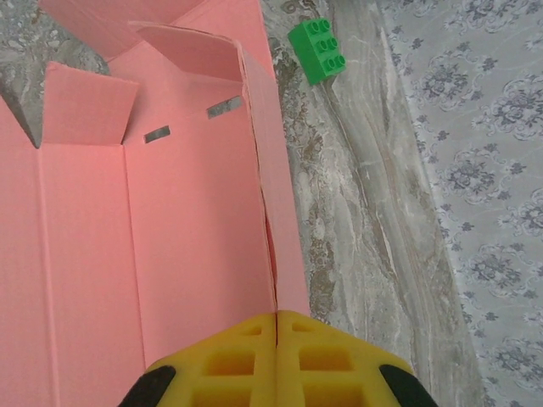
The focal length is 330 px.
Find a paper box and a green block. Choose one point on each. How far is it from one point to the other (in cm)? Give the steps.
Paper box: at (146, 242), depth ≈ 16.2 cm
Green block: at (314, 41), depth ≈ 27.3 cm
Offset across the image ≈ 18.1 cm
Depth offset = 27.3 - 16.2 = 11.1 cm
Straight-line distance = sqrt(offset across the image^2 + depth offset^2) = sqrt(18.1^2 + 11.1^2) = 21.2 cm
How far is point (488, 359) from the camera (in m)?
0.418
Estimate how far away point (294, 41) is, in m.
0.281
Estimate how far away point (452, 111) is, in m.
0.385
